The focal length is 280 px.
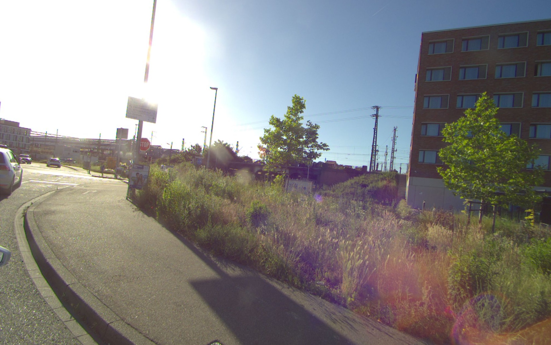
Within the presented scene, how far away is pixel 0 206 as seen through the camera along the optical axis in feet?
23.9

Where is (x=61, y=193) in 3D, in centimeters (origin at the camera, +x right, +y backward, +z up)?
(-822, -1081, -49)

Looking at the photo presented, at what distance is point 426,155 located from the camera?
3225cm

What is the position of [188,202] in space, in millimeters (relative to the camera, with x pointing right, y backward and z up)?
(-2035, -6497, -497)

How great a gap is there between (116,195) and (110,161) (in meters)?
61.7

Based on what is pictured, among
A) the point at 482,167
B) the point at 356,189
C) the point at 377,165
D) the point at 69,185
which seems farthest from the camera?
the point at 377,165

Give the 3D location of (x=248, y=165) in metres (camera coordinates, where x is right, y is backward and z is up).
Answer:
(-5.95, -60.12, 2.97)

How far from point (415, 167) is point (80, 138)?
192ft

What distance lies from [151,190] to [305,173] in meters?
47.4

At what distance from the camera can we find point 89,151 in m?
47.0

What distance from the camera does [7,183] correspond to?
866 cm

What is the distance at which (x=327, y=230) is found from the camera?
5892 mm

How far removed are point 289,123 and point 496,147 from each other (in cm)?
1040

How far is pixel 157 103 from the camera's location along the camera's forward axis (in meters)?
10.5

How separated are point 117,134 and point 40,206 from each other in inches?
1167

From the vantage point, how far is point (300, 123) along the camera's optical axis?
18.5 meters

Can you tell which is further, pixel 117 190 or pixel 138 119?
pixel 117 190

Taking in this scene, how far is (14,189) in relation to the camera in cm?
1044

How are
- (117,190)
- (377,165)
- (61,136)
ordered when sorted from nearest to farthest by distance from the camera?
(117,190) → (61,136) → (377,165)

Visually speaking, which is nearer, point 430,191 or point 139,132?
point 139,132

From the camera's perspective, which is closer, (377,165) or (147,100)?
(147,100)

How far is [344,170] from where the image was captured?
51.3m

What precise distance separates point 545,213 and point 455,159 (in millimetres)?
32447
